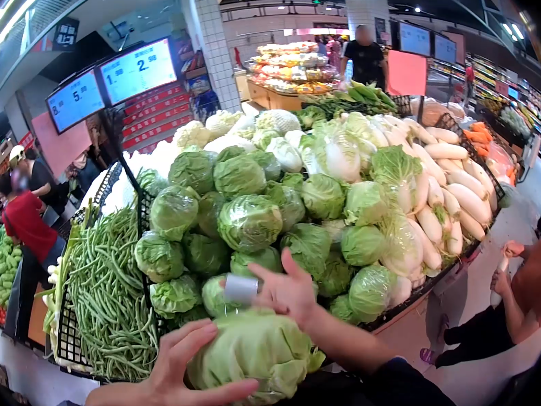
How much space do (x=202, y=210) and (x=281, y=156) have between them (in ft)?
1.207

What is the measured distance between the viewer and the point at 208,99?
7.342 ft

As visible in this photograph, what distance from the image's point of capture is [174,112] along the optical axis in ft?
9.229

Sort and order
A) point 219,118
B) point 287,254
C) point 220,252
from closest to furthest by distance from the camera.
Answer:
point 287,254 → point 220,252 → point 219,118

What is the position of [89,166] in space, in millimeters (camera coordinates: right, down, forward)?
(-1943, -386, 1619)

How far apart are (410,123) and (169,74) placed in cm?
108.8

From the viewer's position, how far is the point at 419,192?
59.4 cm

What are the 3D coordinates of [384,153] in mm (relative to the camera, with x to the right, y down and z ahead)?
(354, -150, 571)

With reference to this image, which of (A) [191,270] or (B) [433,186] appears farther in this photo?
(B) [433,186]

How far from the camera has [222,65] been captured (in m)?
1.897

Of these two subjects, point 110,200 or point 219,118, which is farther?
point 219,118

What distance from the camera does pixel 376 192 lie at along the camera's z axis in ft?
1.533

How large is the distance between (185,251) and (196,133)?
61.3 cm

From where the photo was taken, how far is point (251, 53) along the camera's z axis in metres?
4.747

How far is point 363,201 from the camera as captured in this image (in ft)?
1.508

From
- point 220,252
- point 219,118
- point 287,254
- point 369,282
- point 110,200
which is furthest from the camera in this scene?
point 219,118

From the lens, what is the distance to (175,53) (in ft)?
7.588

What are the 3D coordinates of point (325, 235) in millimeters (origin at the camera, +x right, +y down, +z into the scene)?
(129, 77, 481)

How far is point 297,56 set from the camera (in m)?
2.398

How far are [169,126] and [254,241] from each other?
3.051 metres

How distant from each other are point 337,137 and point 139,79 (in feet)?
2.013

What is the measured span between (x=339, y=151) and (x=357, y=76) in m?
2.118
